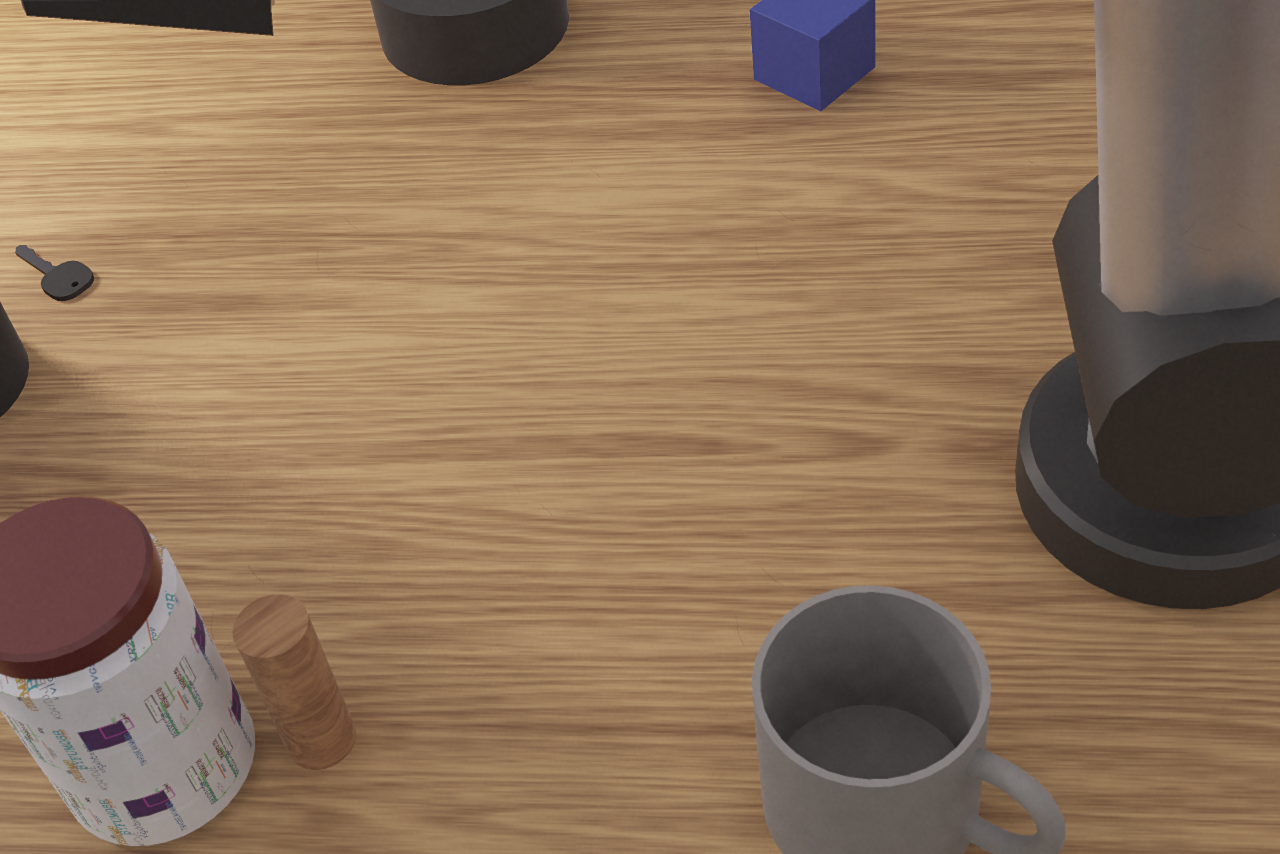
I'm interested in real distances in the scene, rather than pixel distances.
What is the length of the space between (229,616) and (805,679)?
0.26 m

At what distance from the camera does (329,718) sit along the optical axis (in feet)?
2.27

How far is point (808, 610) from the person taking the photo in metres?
0.64

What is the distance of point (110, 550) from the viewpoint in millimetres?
623

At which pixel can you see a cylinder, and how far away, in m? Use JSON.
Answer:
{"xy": [295, 680], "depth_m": 0.664}

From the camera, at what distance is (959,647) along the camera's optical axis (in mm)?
635

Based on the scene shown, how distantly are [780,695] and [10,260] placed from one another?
519 millimetres

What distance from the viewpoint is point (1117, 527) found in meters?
0.71

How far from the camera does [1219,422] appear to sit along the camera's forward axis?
64.6 cm

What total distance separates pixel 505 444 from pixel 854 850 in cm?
27.8

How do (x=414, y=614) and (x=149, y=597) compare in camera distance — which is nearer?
(x=149, y=597)

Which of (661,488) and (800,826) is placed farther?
(661,488)

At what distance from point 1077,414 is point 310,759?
0.35 m

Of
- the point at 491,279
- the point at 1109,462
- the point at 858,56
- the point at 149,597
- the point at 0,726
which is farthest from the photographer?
the point at 858,56

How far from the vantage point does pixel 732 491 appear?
0.79 metres

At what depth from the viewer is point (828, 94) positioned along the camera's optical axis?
952mm

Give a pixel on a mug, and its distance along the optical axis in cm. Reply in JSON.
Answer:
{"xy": [883, 720], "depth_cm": 69.6}

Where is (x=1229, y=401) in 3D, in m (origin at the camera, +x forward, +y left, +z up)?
(0.637, -0.216, 0.009)

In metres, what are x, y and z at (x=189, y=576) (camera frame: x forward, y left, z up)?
(0.784, 0.203, -0.067)
